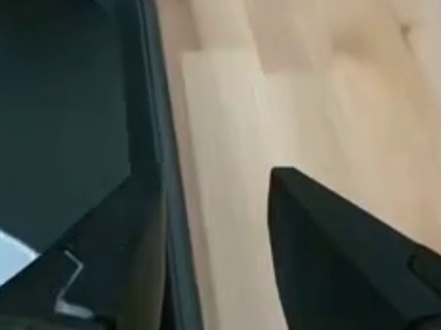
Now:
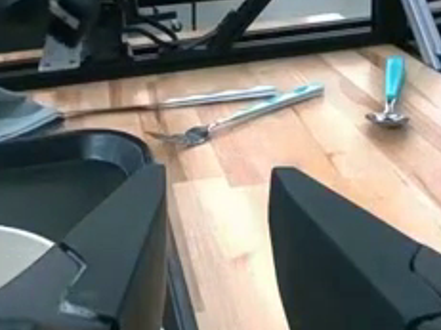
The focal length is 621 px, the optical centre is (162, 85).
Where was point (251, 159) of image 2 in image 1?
[293, 17]
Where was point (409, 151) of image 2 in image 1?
out of view
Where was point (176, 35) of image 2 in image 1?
out of view
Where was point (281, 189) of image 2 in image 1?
on the gripper
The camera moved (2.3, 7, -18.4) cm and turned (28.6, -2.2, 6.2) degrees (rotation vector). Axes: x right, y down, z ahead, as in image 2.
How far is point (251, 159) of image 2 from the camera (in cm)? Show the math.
Match in image 1: (293, 17)
Lens distortion: small
Corrected for the turn = (293, 17) rotated by (-28.6, 2.2, -6.2) degrees = (338, 323)
Shift in y = 323 - 159 = 164 px
Pixels from centre = 323 - 85 = 238 px
Depth = (focal length * move down - pixels from centre * move ahead) / shift = (621 * 7 - 238 * (-18.4)) / 164 = (4347 - (-4379.2)) / 164 = 8726.2 / 164 = 53.2 cm
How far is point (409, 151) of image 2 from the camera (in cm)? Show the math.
Match in image 1: out of view, so can't triangulate
Depth ~ 51.8 cm
